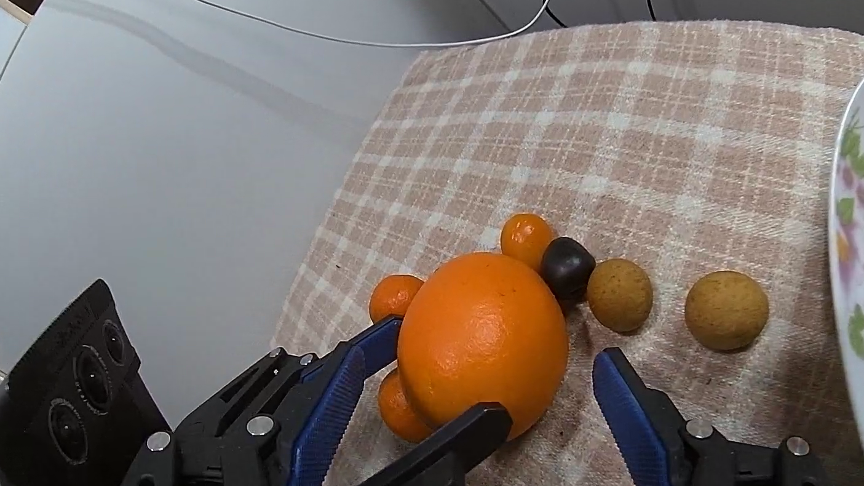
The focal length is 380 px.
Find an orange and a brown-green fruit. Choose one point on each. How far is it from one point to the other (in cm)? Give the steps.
Orange: pixel (483, 334), depth ≈ 11.5 cm
Brown-green fruit: pixel (620, 289), depth ≈ 12.5 cm
Gap across the image ≈ 5.0 cm
Depth gap = 12.5 - 11.5 = 1.0 cm
Total distance = √(gap across the image² + depth gap²) = √(5.0² + 1.0²) = 5.1 cm
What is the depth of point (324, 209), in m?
0.350
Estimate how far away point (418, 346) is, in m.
0.122
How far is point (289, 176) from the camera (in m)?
0.318
